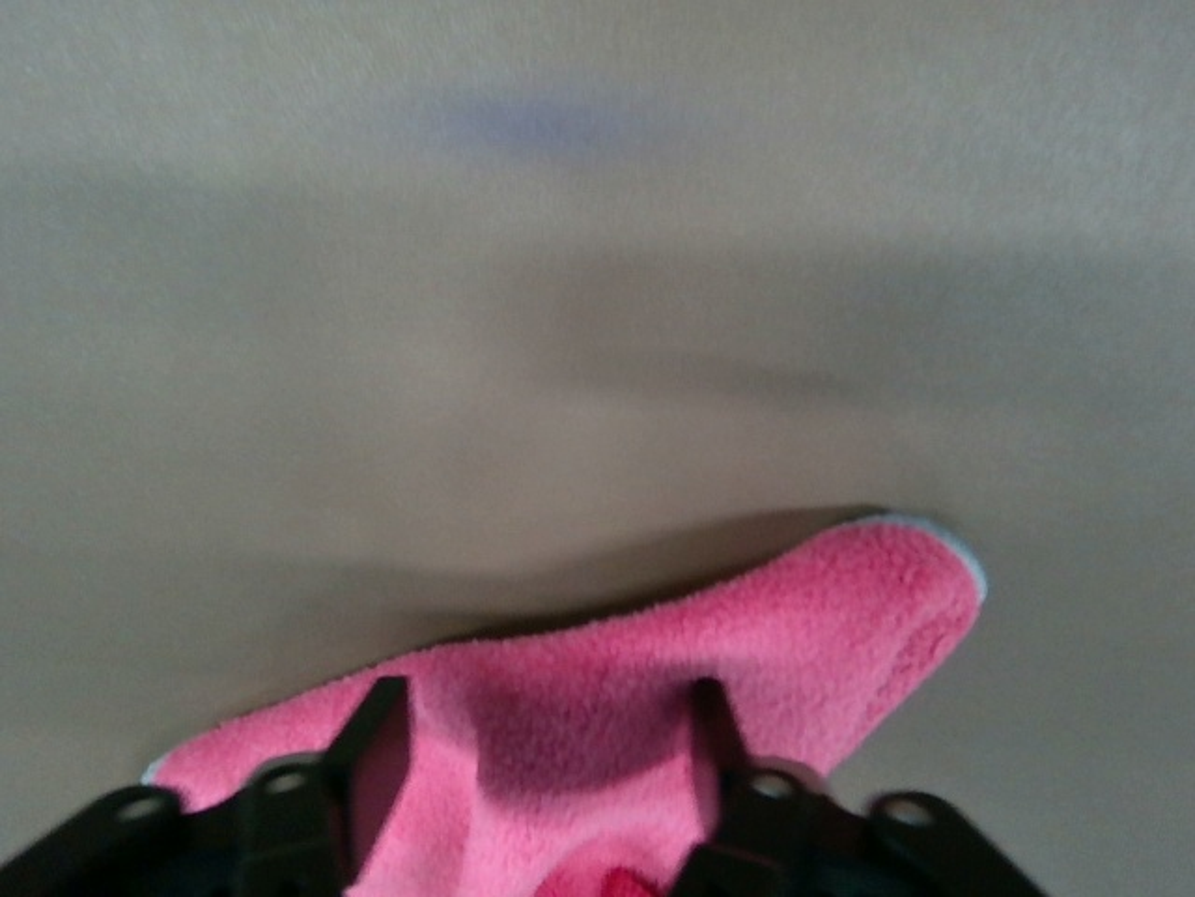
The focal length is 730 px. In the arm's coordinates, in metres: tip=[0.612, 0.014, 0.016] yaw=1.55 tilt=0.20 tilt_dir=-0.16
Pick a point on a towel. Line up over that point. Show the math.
Towel: pixel (805, 628)
Spot straight below the gripper: (554, 714)
Offset right in the image ≈ 0.053 m
Offset up in the image ≈ 0.025 m
Image right, in the arm's axes = (cos(yaw), sin(yaw)) = (cos(1.55), sin(1.55)) = (0.021, 1.000)
Image up, in the arm's axes = (-sin(yaw), cos(yaw)) = (-1.000, 0.021)
Move = offset right · image right + offset up · image up = 0.053 · (0.021, 1.000) + 0.025 · (-1.000, 0.021) = (-0.024, 0.054) m
Goal = tip + move = (0.612, 0.014) + (-0.024, 0.054) = (0.588, 0.068) m
Length of the move = √((-0.024)² + 0.054²) = 0.059 m
Lined up already (within 0.02 m)? 0.059 ≥ 0.02, so no
